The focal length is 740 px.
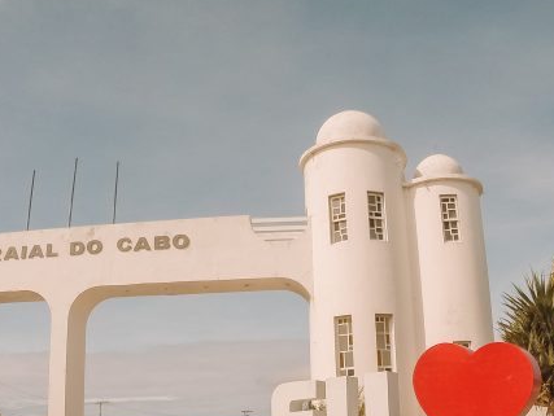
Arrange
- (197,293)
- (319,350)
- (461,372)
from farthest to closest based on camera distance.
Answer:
(197,293) → (319,350) → (461,372)

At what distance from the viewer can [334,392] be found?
9.04 meters

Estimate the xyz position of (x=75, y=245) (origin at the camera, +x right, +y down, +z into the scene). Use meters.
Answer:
(-7.24, 1.44, 27.22)

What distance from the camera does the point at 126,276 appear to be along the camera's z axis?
2613 centimetres

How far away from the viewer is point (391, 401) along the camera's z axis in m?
8.60

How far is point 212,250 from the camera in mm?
25525

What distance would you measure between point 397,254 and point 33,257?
44.1 ft

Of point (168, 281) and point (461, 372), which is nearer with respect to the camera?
point (461, 372)

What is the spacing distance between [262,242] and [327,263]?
300 centimetres

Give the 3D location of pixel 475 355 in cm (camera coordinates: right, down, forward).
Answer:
(222, 165, 807)

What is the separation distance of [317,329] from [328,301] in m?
1.19

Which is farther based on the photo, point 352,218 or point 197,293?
point 197,293

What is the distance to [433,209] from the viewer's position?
941 inches

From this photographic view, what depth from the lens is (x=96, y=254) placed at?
26.8 metres

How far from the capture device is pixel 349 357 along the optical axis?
852 inches

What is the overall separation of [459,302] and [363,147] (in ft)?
18.8

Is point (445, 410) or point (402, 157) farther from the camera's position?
point (402, 157)

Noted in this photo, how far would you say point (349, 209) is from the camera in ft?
75.9

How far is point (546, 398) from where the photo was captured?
1842 cm

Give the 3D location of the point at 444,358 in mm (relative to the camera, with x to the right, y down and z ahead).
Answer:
(1922, 1724, 8279)

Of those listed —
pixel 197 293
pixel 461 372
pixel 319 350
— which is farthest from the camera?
pixel 197 293

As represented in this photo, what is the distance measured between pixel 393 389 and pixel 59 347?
20064 mm

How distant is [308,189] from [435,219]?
423 cm
